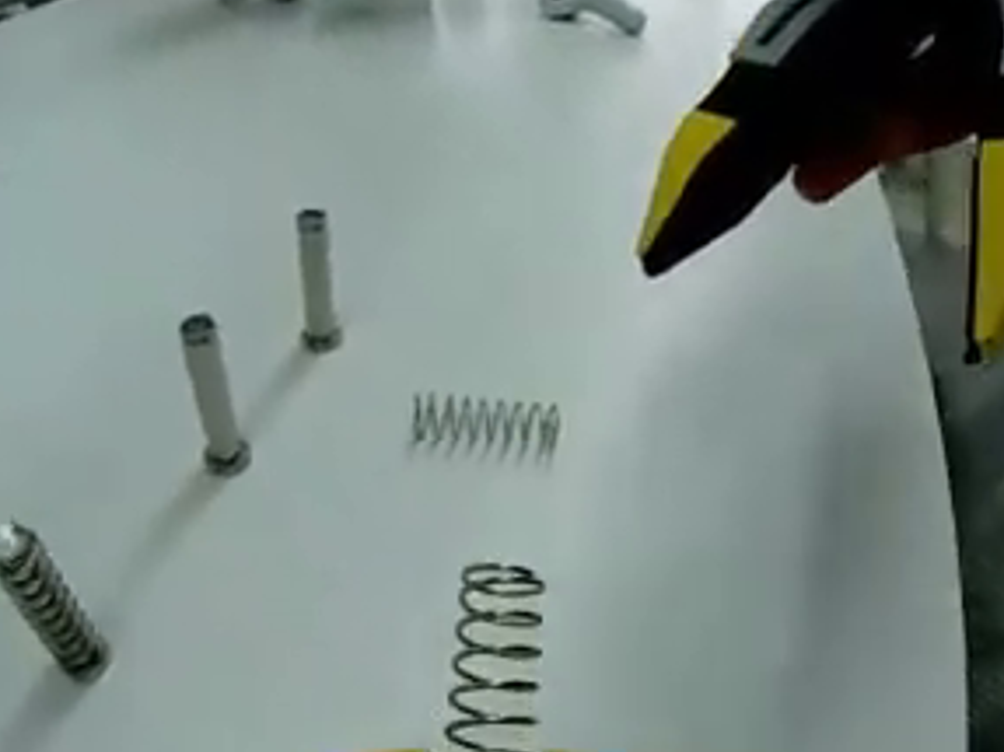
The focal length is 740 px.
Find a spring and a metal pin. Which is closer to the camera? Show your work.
Spring: at (449, 421), depth ≈ 27.3 cm
Metal pin: at (201, 334), depth ≈ 21.0 cm
Comparison: 21.0 < 27.3
Closer: metal pin
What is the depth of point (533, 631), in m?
0.212
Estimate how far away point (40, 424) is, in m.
0.255
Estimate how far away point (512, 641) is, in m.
0.208
